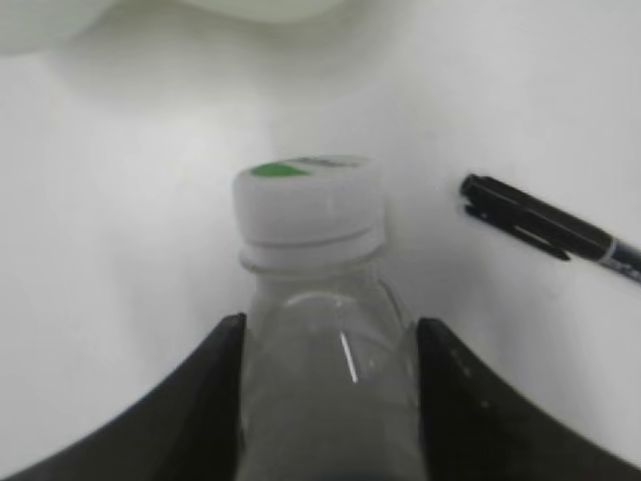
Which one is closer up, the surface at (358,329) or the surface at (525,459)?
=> the surface at (525,459)
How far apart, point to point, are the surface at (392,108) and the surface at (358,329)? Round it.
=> about 7 cm
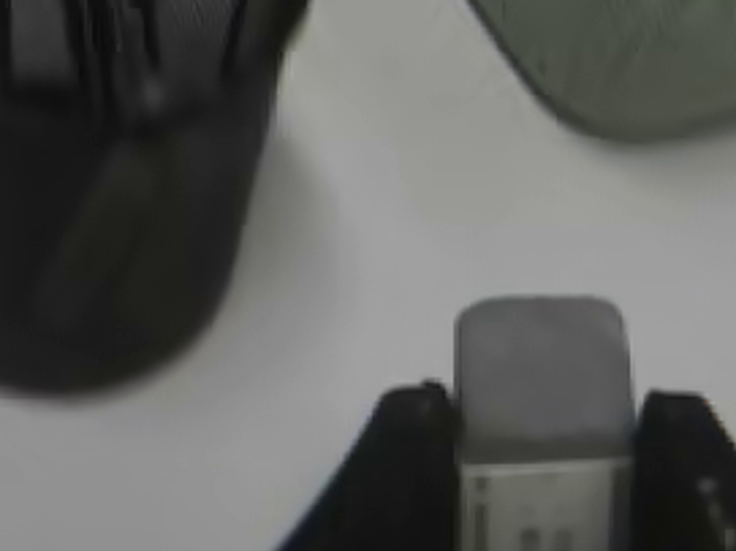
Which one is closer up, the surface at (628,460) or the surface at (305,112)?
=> the surface at (628,460)
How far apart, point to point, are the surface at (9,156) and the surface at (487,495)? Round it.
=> about 14 cm
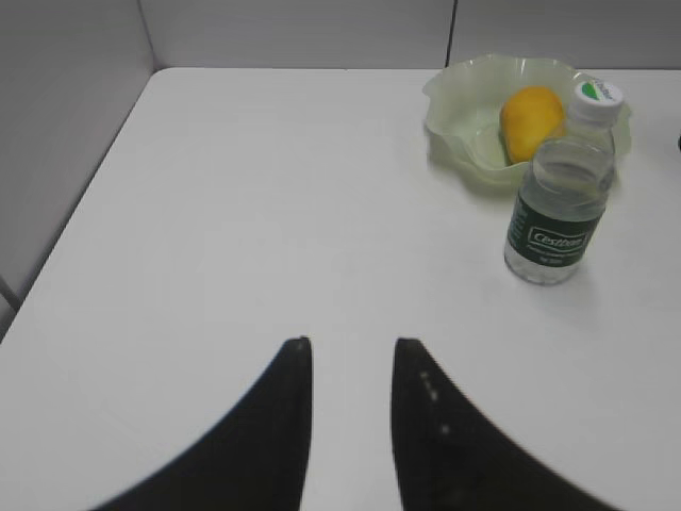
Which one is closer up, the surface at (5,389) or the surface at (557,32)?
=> the surface at (5,389)
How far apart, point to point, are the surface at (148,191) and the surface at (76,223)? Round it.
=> about 7 cm
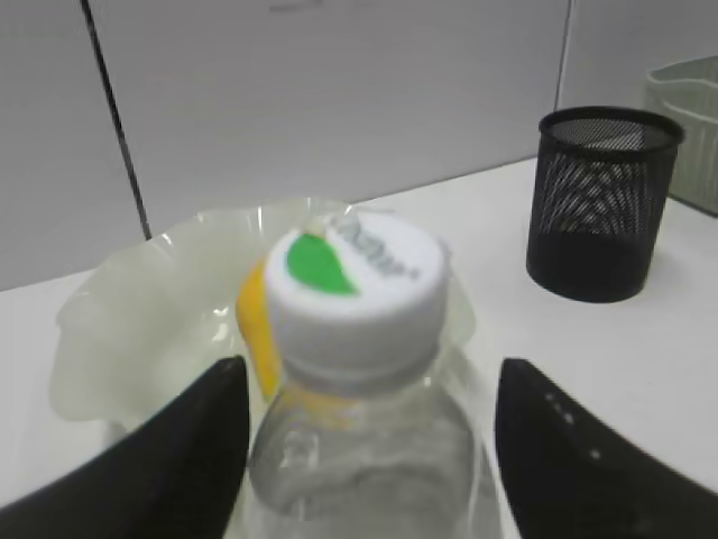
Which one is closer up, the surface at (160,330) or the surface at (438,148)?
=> the surface at (160,330)
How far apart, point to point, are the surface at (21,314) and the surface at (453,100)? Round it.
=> about 38 cm
